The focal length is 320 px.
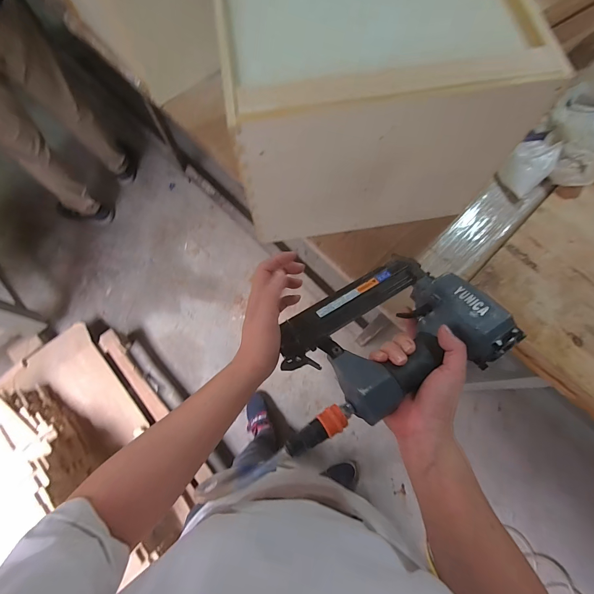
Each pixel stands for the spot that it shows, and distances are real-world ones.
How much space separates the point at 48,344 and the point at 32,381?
0.149 meters

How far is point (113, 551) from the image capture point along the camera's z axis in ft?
0.862

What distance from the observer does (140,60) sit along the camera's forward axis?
0.644 meters

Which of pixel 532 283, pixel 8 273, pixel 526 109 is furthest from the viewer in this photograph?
pixel 8 273

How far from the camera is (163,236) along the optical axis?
150.0cm

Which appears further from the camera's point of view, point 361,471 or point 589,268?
point 361,471

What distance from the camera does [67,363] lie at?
46.68 inches

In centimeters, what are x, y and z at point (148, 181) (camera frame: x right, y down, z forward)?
(-73.4, -57.3, 158.4)

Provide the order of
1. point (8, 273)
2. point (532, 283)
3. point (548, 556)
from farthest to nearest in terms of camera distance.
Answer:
point (8, 273) → point (548, 556) → point (532, 283)

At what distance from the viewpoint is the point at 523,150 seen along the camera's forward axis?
60.9 cm

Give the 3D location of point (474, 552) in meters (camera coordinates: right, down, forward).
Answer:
(0.151, 0.217, 0.270)

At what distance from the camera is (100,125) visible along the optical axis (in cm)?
164.1

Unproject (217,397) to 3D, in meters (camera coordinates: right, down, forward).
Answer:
(-0.083, 0.104, 0.329)

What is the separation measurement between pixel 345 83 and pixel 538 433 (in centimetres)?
133.1

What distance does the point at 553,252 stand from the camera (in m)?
0.579

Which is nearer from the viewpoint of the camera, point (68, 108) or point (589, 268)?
point (589, 268)

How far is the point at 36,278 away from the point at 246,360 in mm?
1517

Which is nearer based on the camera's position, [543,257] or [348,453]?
[543,257]

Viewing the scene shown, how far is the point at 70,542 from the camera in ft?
0.800

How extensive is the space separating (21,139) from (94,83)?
813 millimetres

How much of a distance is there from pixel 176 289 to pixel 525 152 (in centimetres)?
129.1

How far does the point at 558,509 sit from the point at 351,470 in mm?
722

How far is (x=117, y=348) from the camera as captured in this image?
4.007 ft
